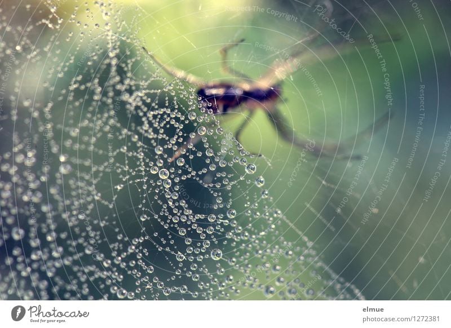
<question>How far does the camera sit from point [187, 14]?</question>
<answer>4.0 cm.</answer>
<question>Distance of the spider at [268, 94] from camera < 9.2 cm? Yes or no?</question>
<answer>Yes.</answer>
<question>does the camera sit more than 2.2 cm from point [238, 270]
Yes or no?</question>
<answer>Yes.</answer>
